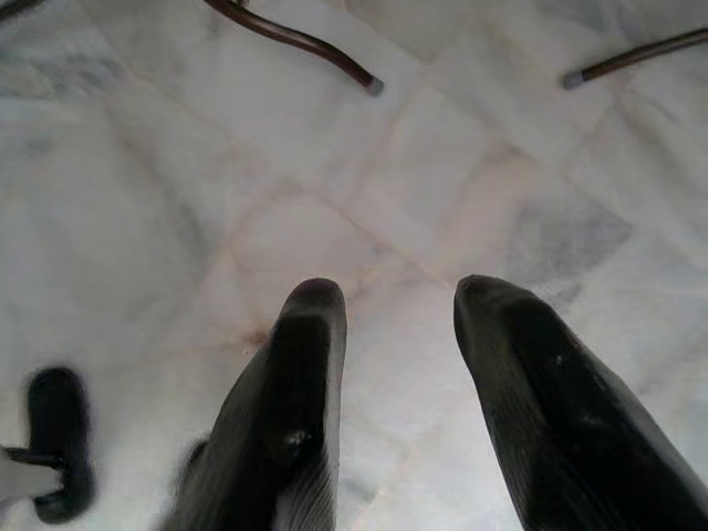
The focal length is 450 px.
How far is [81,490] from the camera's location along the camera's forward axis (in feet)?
1.939

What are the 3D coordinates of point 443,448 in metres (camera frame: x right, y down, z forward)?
(0.122, 0.268, 0.632)

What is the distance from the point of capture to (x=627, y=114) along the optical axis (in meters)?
0.813

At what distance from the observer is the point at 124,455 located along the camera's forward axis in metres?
0.613

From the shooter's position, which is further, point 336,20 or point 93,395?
point 336,20

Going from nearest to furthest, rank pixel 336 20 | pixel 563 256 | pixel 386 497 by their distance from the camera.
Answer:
1. pixel 386 497
2. pixel 563 256
3. pixel 336 20

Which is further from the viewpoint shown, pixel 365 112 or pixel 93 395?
pixel 365 112

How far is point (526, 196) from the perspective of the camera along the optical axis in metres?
0.732

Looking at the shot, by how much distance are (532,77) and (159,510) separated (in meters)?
0.920

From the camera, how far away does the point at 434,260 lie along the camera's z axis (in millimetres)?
694

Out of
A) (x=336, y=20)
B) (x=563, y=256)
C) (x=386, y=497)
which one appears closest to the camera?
(x=386, y=497)

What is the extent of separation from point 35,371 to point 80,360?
0.060 m

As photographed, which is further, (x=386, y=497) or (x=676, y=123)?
(x=676, y=123)

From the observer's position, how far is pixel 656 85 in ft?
2.727

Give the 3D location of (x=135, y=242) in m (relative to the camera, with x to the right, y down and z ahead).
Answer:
(-0.333, -0.025, 0.670)

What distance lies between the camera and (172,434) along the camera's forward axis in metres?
0.623

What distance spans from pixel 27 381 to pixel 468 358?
734mm

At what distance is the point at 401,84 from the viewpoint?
76.6cm

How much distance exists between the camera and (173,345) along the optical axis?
647 mm

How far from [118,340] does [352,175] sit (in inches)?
16.79

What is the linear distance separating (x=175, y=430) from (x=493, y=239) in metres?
0.551

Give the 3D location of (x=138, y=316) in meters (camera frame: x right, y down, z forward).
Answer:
(-0.319, 0.085, 0.652)

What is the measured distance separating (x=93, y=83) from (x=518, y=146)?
71.5 centimetres
